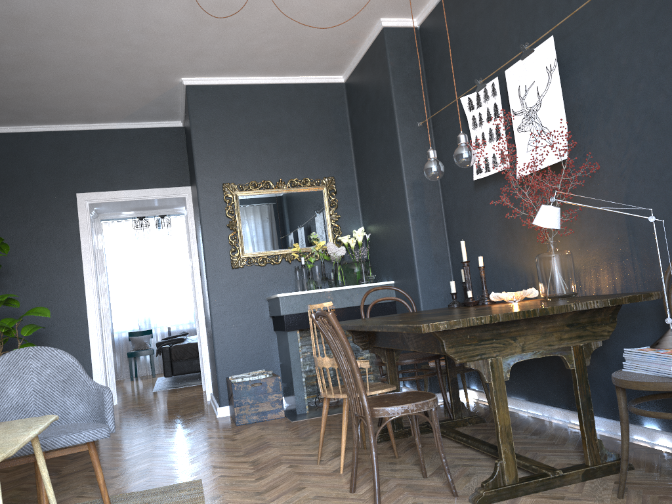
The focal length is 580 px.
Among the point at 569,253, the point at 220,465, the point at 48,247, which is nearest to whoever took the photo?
the point at 569,253

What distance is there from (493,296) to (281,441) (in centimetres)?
167

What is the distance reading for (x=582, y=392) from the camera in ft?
7.93

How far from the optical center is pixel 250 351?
513 centimetres

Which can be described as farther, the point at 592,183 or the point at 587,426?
the point at 592,183

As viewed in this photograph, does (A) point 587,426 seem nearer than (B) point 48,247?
Yes

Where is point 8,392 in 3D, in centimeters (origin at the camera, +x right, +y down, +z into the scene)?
(-158, 63, 281)

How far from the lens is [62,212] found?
19.4ft

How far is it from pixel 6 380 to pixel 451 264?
10.1 ft

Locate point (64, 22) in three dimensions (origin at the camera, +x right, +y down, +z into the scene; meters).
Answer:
(-1.88, -1.66, 4.04)

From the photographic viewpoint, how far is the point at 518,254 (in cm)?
363

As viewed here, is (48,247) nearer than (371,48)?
No

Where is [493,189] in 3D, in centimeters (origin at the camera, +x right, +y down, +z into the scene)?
(104, -47, 383)

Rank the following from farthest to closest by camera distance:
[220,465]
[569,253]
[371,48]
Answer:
1. [371,48]
2. [220,465]
3. [569,253]

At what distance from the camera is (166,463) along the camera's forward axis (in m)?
3.54

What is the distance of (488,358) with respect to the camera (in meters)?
2.32

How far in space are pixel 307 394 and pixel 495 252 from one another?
2.23 metres

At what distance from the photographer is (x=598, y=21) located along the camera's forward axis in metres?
2.80

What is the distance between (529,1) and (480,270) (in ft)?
5.09

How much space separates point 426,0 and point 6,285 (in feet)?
15.3

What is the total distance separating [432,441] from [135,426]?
9.45 ft

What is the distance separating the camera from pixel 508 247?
12.2ft

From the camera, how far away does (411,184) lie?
4498 millimetres
